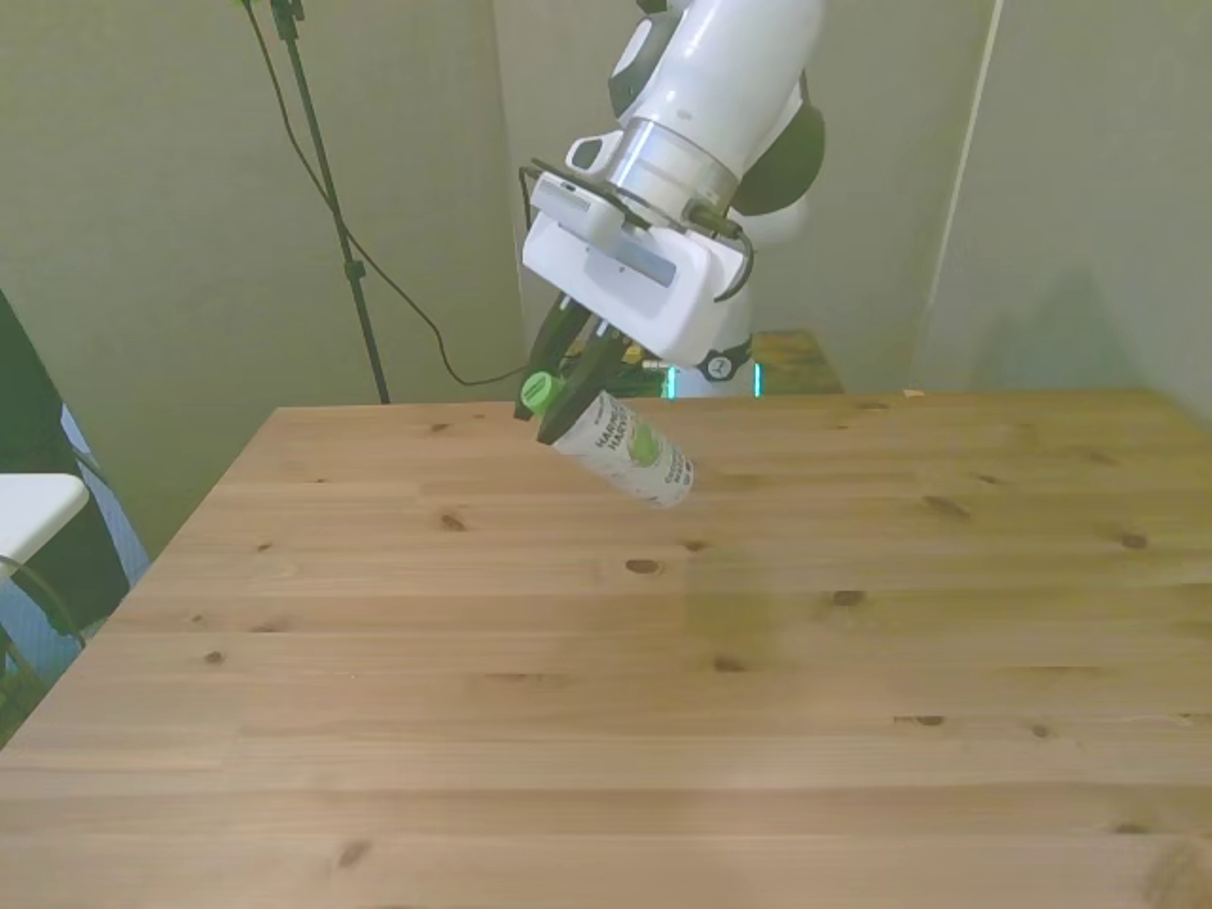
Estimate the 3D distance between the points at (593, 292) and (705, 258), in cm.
9.4
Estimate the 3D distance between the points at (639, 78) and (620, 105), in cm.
3.9
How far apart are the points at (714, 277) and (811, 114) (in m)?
0.22
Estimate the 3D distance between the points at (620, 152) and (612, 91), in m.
0.10
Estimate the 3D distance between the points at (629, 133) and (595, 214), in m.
0.06
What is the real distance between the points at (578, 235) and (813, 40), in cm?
19.9
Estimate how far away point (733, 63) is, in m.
0.46
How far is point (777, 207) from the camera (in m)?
0.60
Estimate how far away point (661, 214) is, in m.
0.48
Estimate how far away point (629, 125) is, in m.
0.49
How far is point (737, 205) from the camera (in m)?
0.61
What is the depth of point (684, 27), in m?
0.48
